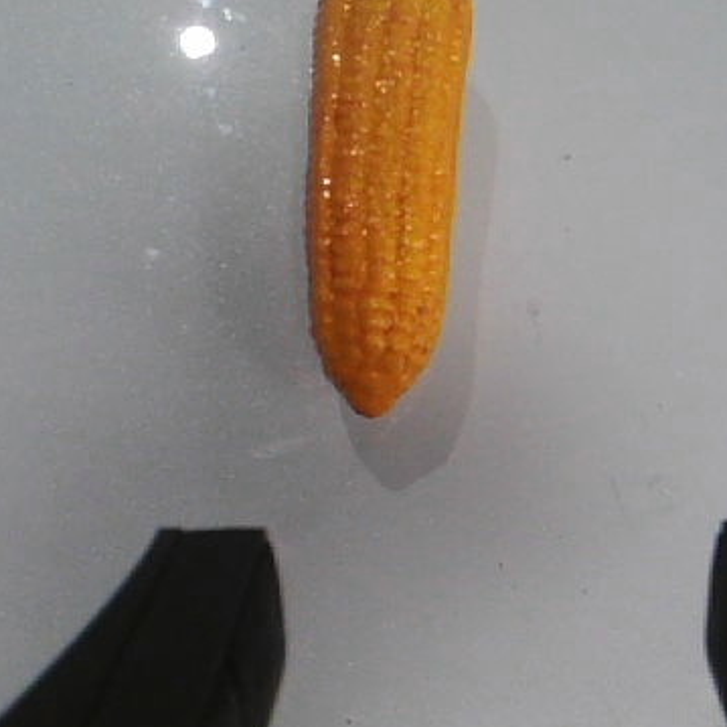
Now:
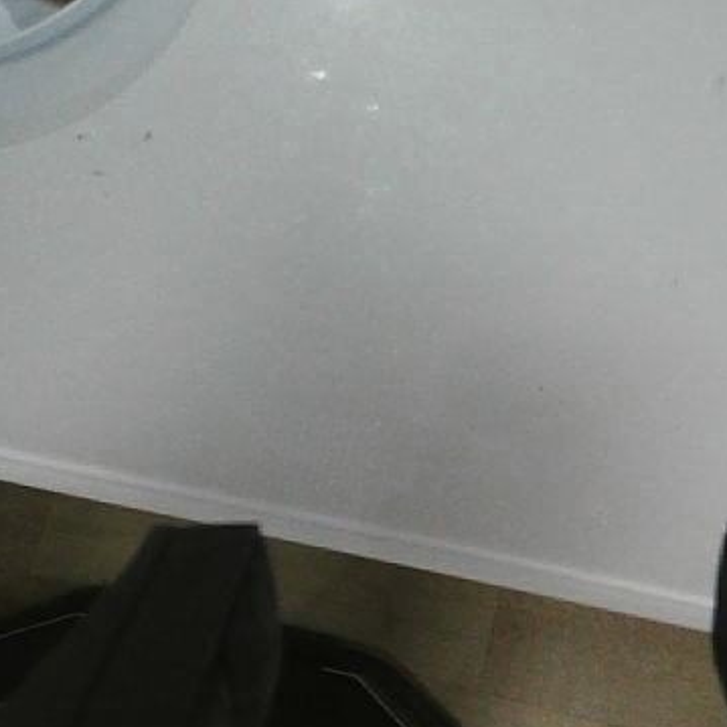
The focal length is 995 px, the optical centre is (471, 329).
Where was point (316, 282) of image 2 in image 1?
[60, 606]
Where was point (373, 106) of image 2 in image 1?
[124, 371]
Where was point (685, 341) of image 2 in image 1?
[515, 631]
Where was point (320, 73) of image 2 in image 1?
[56, 335]
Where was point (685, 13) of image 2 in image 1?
[487, 232]
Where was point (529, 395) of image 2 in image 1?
[334, 724]
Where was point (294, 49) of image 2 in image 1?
[22, 307]
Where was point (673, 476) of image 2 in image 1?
out of view
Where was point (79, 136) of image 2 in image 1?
out of view
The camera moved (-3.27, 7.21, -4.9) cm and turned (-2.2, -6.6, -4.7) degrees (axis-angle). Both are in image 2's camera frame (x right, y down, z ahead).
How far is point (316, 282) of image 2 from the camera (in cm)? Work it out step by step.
In image 1: (60, 606)
Lens distortion: small
Corrected for the turn = (60, 606) rotated by (2.2, 6.6, 4.7) degrees = (173, 527)
Disparity in y = 527 - 282 = 245 px
Pixels from centre = 527 - 329 = 198 px
Depth = (focal length * move down - pixels from centre * move ahead) / disparity = (995 * 7.21 - 198 * (-4.9)) / 245 = (7173.95 - (-970.2)) / 245 = 8144.15 / 245 = 33.2 cm
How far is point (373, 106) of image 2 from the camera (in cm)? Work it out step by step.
In image 1: (124, 371)
Lens distortion: small
Corrected for the turn = (124, 371) rotated by (2.2, 6.6, 4.7) degrees = (247, 309)
Disparity in y = 309 - 106 = 203 px
Pixels from centre = 309 - 329 = -20 px
Depth = (focal length * move down - pixels from centre * move ahead) / disparity = (995 * 7.21 - (-20) * (-4.9)) / 203 = (7173.95 - 98) / 203 = 7075.95 / 203 = 34.9 cm
